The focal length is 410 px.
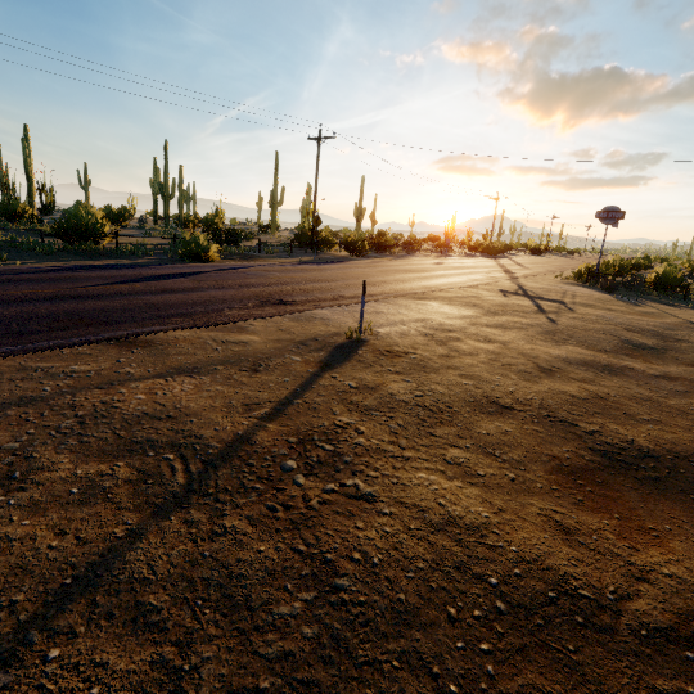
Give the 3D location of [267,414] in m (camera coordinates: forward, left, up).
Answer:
(4.66, 0.88, -0.75)

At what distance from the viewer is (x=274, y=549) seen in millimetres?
2820

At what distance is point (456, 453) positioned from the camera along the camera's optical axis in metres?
4.32

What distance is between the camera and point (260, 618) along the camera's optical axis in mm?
2356

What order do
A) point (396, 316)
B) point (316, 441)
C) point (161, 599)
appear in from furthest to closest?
point (396, 316) → point (316, 441) → point (161, 599)

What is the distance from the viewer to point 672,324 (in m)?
13.6

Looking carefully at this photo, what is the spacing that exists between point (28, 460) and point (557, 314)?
1379 cm

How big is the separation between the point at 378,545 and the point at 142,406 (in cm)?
292

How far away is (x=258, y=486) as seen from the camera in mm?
3470

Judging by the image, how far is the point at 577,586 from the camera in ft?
9.28

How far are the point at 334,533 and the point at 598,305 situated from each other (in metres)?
17.1

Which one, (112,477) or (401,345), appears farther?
(401,345)

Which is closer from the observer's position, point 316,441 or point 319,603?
point 319,603

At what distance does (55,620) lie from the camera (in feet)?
7.40

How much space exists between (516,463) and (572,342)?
22.2 feet

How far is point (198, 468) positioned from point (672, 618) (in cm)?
358

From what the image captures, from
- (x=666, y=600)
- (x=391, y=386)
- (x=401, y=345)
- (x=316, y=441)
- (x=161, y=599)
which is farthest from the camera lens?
(x=401, y=345)

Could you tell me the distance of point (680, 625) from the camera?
2632 millimetres

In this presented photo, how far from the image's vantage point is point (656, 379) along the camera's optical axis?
790 centimetres

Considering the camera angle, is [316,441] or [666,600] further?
[316,441]

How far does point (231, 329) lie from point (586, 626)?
21.8 feet

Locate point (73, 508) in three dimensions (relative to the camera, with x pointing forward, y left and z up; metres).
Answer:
(3.05, 1.96, -1.15)

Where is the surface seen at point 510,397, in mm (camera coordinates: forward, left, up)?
(5919, -2376, -724)
